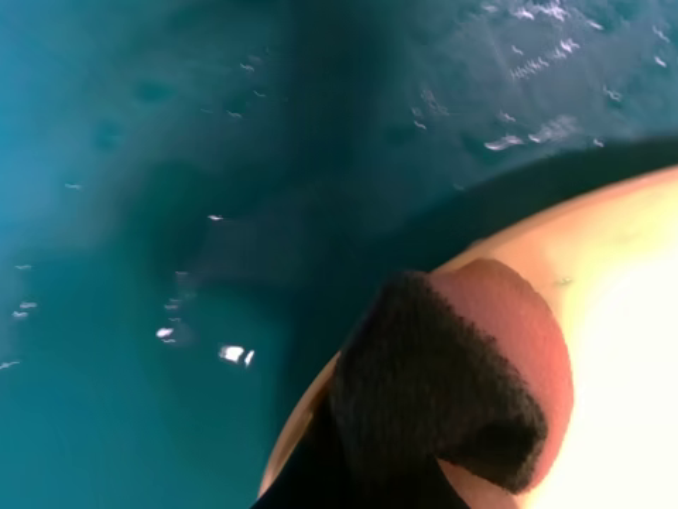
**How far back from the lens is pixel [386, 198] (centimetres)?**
8.8

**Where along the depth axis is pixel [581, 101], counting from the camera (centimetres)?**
7.8

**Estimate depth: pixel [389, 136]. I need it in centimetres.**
8.3

